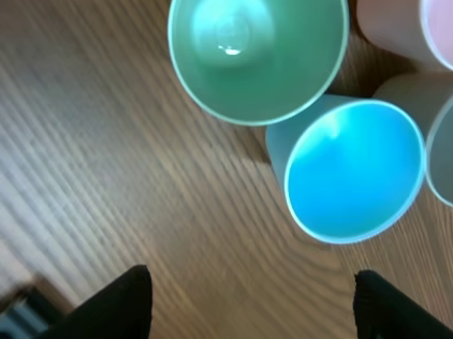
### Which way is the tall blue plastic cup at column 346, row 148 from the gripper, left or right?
Right

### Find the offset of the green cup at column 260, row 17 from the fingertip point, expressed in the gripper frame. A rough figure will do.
0 cm right, 6 cm up, 16 cm forward

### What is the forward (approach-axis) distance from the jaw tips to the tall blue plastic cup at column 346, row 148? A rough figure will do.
About 16 cm

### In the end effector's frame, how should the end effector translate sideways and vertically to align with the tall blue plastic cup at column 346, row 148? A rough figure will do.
6 cm right, 3 cm down

